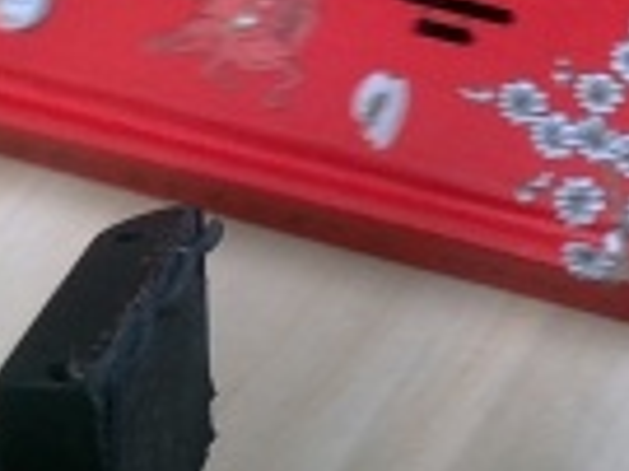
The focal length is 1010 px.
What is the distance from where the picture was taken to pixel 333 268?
145mm

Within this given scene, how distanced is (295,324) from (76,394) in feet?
0.250

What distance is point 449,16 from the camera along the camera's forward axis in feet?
0.502

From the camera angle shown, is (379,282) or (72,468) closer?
(72,468)

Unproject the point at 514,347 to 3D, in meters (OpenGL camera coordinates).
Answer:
(0.028, -0.015, -0.139)

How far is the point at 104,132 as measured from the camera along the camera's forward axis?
14.6 cm

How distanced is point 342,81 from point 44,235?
4.9cm

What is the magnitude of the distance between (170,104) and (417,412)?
5.6 cm

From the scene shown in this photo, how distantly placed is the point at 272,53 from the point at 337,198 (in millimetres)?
26

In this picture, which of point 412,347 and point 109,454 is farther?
point 412,347

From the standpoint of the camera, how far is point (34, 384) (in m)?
0.067

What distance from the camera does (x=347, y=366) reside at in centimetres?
13.9

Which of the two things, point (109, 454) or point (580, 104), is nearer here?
point (109, 454)

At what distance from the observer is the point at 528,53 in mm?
150

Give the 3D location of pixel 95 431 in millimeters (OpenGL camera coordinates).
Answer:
(-14, -13, -67)

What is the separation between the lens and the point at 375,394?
0.448 feet

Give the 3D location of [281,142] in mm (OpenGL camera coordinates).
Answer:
(-4, 13, -144)

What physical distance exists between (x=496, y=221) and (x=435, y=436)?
30 mm

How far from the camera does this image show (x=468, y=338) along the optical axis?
0.140 m

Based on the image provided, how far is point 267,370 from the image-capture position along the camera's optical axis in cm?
13.9
